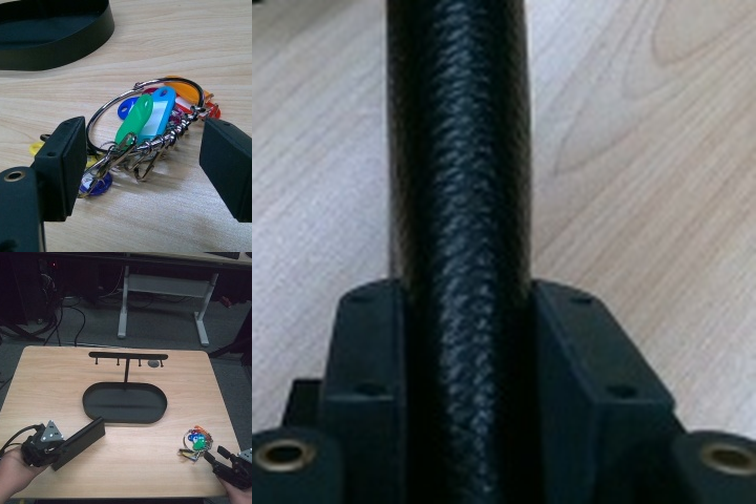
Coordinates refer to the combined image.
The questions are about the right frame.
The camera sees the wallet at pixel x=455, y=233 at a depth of 10.1 centimetres.
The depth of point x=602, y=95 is 21.3 centimetres.
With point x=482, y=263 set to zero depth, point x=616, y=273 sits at 9.4 centimetres.
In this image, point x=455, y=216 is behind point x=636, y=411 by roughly 2.5 centimetres.
